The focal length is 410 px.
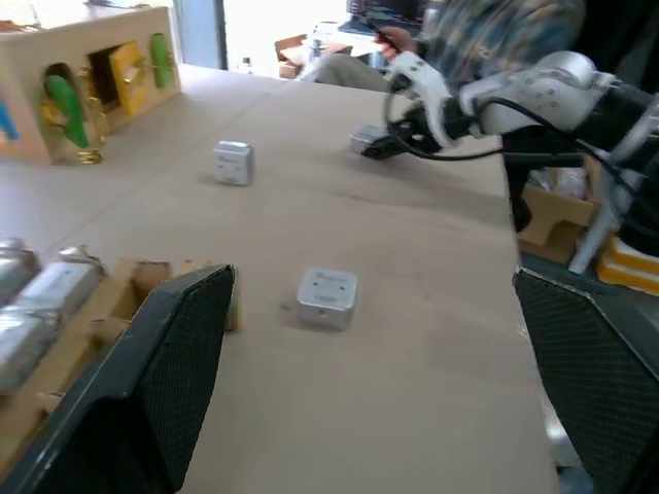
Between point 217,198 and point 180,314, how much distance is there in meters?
0.36

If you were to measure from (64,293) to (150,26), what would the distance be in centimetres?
48.8

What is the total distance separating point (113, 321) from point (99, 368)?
0.598 ft

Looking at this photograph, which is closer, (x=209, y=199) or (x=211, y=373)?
(x=211, y=373)

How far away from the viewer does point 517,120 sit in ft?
1.29

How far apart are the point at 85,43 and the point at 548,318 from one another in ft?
1.80

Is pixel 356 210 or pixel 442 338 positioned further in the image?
pixel 356 210

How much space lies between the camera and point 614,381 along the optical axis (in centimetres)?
6.7

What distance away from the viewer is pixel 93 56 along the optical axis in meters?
0.47

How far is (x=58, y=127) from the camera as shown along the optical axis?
1.440 ft

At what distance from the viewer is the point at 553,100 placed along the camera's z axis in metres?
0.36

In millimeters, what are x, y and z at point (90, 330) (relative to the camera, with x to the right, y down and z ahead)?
(-131, 44, 220)

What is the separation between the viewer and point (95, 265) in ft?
0.84

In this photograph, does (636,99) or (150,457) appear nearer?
(150,457)

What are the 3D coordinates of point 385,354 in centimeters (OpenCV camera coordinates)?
(3.6, 6.9, 26.7)

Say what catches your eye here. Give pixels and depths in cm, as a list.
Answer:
- plaid sleeve (485, 36): 89.3 cm

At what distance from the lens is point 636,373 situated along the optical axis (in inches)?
2.47

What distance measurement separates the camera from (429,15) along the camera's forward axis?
3.414ft
